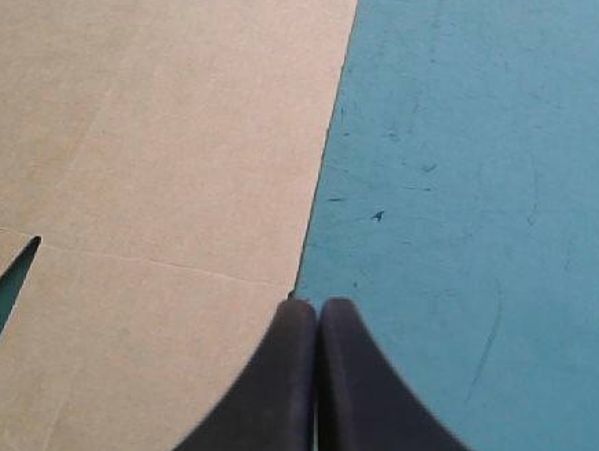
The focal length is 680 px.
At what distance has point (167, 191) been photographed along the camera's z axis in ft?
0.918

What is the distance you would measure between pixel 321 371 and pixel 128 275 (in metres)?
0.175

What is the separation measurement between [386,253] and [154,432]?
0.350 feet

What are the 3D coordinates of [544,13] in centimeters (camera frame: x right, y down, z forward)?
(12.5, -10.8, 34.1)

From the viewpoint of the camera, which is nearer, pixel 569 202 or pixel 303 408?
pixel 303 408

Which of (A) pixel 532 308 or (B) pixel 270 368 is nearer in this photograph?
(B) pixel 270 368

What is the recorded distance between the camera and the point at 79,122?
29.4cm

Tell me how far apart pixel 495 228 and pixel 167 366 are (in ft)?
0.456

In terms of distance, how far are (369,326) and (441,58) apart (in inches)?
5.57

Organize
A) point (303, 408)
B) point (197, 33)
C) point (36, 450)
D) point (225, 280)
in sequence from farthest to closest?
point (197, 33), point (225, 280), point (36, 450), point (303, 408)

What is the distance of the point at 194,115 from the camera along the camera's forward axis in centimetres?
29.9

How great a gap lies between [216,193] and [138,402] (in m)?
0.086

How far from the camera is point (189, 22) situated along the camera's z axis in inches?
12.82

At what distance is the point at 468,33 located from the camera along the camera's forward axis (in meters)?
0.331

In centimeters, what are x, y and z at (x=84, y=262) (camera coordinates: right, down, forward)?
(-8.2, 1.4, 26.3)

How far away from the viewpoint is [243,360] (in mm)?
247

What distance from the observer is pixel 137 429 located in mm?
235

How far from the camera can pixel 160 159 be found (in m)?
0.287

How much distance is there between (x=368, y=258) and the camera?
269 mm

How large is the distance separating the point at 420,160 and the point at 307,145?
1.95 inches

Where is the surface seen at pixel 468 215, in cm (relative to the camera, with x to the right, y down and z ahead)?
(7.0, -0.4, 28.1)

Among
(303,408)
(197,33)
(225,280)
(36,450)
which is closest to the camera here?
(303,408)

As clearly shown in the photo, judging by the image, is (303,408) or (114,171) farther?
(114,171)
